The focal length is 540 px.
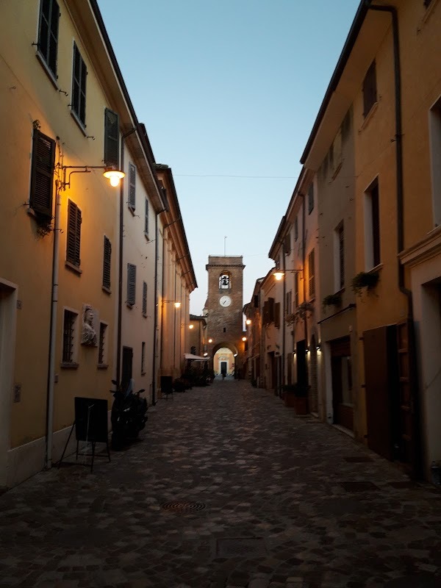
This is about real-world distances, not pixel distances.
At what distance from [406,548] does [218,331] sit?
57.3 m

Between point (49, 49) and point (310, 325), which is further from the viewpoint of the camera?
point (310, 325)

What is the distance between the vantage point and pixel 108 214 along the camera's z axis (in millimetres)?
13164

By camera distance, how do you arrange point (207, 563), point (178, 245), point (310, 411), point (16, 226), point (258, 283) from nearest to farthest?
1. point (207, 563)
2. point (16, 226)
3. point (310, 411)
4. point (178, 245)
5. point (258, 283)

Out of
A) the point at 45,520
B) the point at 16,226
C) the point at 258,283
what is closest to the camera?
the point at 45,520

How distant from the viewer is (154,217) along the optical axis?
22328 millimetres

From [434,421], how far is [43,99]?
7549 mm

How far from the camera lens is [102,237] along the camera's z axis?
12.6 metres

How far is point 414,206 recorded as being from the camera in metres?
7.94

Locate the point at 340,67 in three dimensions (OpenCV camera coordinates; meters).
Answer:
(2.42, -4.56, 10.80)

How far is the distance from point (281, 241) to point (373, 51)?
1639 cm

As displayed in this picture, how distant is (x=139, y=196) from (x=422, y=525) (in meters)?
14.7

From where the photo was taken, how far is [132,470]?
8.59 meters

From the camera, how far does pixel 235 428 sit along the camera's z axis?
14172 mm

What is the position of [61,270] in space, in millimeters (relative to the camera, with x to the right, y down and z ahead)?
(-2794, -419, 9406)

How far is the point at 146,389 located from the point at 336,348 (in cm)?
900

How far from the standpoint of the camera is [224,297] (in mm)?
61312

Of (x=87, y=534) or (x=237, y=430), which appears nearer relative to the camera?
(x=87, y=534)

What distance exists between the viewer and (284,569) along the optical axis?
172 inches

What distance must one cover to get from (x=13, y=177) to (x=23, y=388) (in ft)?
9.77

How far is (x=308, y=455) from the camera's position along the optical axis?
985cm

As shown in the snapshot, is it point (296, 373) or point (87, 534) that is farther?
point (296, 373)

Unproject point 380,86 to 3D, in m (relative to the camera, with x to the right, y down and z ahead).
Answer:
(2.88, -3.74, 9.66)
